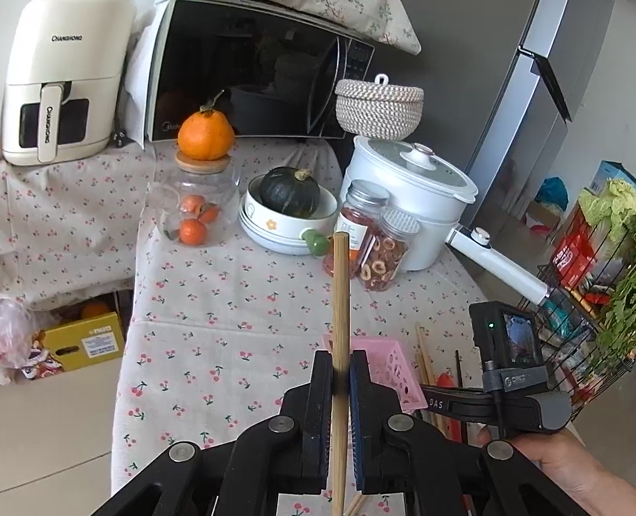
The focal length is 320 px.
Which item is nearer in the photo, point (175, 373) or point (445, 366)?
point (175, 373)

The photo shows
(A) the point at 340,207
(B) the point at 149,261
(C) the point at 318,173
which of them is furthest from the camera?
(C) the point at 318,173

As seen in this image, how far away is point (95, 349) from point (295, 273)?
466mm

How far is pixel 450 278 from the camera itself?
1.950 ft

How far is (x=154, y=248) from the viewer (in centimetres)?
44.7

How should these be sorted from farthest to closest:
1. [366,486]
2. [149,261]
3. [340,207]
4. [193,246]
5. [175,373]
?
1. [340,207]
2. [193,246]
3. [149,261]
4. [175,373]
5. [366,486]

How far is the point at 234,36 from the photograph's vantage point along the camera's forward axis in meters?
0.427

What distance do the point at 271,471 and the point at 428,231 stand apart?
1.602ft

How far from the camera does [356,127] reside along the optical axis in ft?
1.826

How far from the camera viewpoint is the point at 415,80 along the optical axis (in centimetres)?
73.9

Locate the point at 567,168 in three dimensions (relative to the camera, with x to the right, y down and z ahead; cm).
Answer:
(223.2, -86.3, 218.6)

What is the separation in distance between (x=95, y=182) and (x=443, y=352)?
64.3 centimetres

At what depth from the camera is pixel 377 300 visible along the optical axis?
1.608 ft

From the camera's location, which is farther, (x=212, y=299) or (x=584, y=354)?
(x=584, y=354)

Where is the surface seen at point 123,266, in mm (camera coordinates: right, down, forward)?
(-387, 11, 554)

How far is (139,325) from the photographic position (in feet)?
1.088

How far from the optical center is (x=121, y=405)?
0.252 m

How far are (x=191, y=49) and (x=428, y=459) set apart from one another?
554 millimetres

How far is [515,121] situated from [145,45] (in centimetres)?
75.8

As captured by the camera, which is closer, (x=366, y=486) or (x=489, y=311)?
(x=366, y=486)

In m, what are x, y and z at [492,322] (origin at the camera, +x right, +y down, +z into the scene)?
(0.144, 0.052, 0.234)

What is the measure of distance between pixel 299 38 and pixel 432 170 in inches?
13.83

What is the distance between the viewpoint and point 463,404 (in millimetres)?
216
